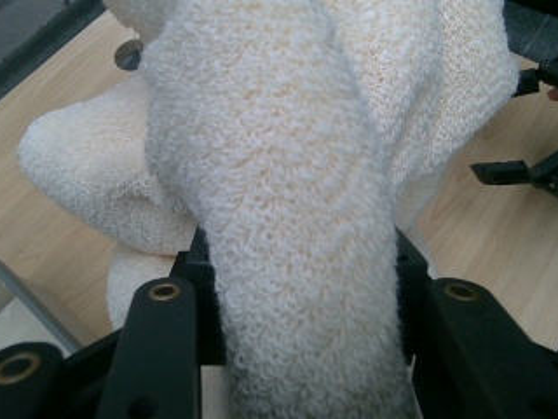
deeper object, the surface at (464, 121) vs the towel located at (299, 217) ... The surface at (464, 121).
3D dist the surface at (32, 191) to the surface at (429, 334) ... 41.5 cm.
